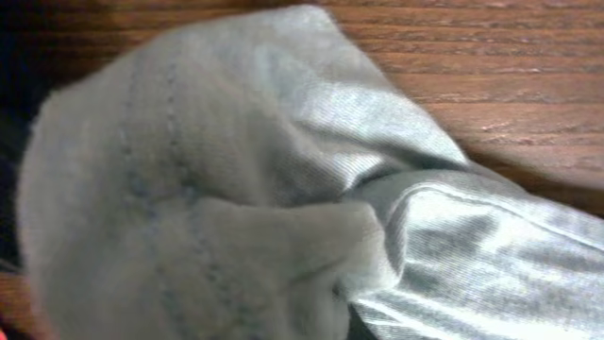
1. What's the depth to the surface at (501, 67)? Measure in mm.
76
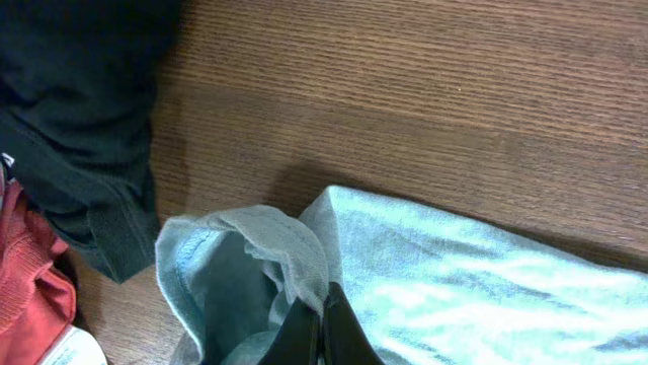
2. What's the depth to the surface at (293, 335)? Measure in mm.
65
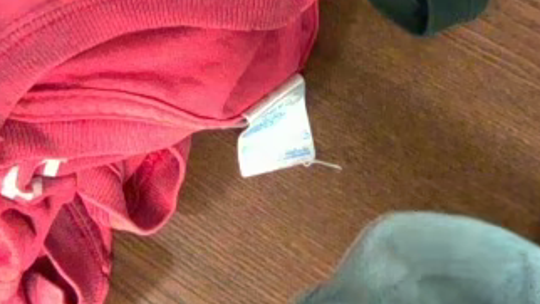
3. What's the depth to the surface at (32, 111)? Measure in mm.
183
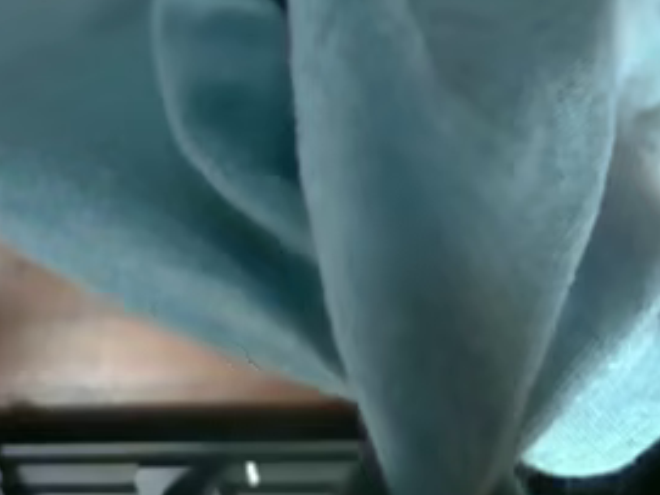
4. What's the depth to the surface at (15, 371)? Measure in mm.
446
